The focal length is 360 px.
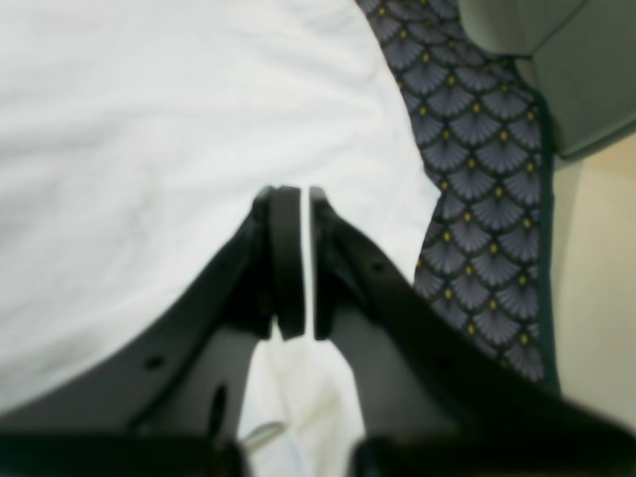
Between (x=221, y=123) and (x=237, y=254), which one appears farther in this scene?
(x=221, y=123)

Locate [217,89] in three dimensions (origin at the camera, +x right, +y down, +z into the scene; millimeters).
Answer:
(-71, -105, 252)

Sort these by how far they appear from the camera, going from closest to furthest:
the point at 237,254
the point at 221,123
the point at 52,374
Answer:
the point at 237,254 < the point at 52,374 < the point at 221,123

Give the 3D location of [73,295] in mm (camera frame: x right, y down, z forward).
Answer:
(-139, 33, 200)

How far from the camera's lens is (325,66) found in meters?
0.27

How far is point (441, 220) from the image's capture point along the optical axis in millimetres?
261

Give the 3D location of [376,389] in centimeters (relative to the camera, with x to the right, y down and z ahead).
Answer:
(1.2, 3.2, 7.6)

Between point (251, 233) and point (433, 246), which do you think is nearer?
point (251, 233)

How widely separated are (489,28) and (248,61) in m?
0.22

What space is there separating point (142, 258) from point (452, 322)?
7.84 inches

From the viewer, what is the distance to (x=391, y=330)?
0.218 ft

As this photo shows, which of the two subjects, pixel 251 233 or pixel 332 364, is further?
pixel 332 364

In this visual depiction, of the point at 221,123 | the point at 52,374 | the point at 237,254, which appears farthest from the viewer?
the point at 221,123

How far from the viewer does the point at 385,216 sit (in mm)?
253

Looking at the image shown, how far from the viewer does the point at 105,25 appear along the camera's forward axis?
244mm

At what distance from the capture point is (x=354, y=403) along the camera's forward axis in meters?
0.22

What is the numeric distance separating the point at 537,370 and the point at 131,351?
0.26 meters

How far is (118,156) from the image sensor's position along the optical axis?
22.4 cm

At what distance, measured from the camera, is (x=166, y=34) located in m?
0.25

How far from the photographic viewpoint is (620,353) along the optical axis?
0.889ft

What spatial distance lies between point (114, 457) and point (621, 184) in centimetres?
40.2

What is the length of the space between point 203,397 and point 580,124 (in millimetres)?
333

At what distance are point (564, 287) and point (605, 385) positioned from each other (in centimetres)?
7.1
